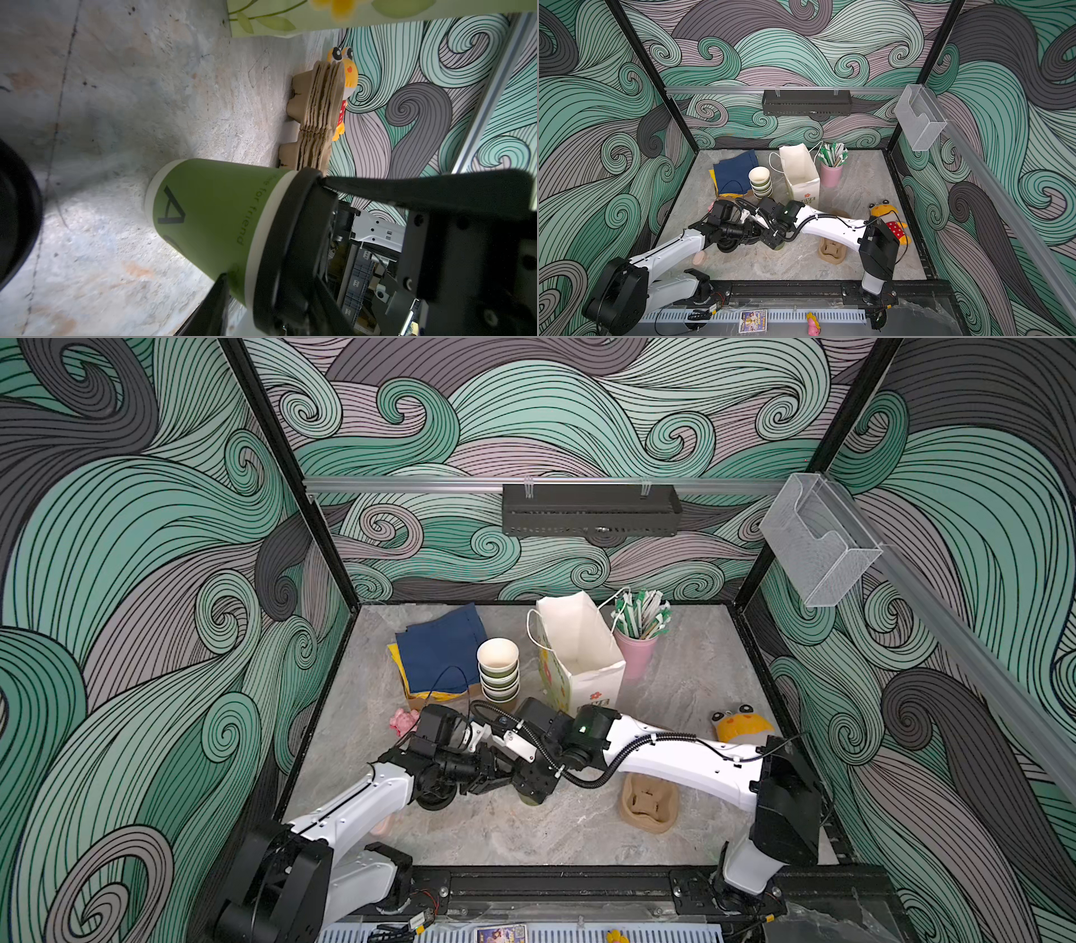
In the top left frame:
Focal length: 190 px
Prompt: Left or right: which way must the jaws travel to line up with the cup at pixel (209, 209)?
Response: left

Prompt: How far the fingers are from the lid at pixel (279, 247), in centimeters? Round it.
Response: 3 cm

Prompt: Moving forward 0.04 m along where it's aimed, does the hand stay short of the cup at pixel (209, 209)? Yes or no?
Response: no

